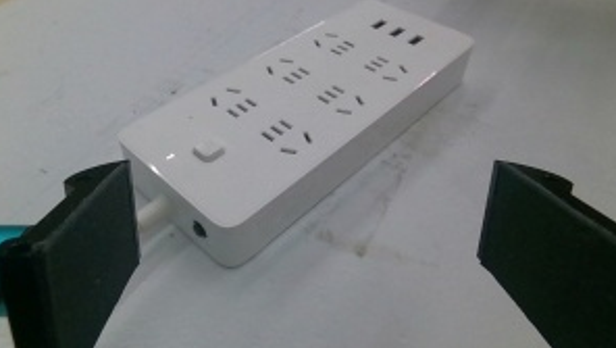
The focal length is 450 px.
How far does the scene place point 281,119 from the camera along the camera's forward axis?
9.06 inches

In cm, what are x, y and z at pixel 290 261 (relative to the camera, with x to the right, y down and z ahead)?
(-0.9, 4.0, 20.6)

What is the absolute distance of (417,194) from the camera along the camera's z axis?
0.790 ft

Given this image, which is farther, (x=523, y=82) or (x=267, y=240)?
(x=523, y=82)

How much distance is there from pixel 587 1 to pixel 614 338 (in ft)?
1.415

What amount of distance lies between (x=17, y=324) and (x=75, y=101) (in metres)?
0.246

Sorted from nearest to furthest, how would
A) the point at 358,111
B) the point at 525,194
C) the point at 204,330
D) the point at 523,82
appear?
the point at 525,194
the point at 204,330
the point at 358,111
the point at 523,82

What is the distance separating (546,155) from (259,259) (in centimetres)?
17.7

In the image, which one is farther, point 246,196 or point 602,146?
point 602,146

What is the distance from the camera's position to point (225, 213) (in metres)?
0.185

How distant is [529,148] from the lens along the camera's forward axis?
0.272 m

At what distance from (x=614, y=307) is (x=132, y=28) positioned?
0.357 meters

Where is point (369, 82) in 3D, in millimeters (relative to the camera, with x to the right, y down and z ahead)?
(34, -51, 258)

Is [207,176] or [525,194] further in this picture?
[207,176]

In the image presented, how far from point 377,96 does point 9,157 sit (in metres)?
0.208

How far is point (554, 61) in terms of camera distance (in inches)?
13.48

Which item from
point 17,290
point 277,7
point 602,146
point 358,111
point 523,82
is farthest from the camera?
point 277,7

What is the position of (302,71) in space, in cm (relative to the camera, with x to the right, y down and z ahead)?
(-0.4, -5.9, 26.2)

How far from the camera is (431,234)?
223 millimetres

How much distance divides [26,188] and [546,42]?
372 mm

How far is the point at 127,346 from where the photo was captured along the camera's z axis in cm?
17.2

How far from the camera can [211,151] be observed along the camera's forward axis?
0.681ft

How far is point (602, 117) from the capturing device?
29.8 centimetres
